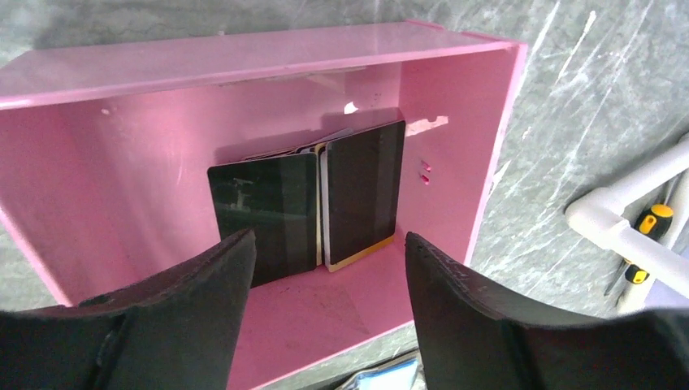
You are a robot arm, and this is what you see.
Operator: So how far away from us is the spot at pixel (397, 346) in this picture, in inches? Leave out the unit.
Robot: 14.1
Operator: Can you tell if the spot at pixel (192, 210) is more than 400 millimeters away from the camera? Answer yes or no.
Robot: no
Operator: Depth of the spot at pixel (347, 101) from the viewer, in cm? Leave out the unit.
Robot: 19.1
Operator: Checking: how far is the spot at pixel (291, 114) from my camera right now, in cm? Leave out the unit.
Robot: 18.1
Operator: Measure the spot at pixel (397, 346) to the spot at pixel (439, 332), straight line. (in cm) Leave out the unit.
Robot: 28.6
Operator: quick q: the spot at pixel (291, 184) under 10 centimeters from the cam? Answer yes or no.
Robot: no
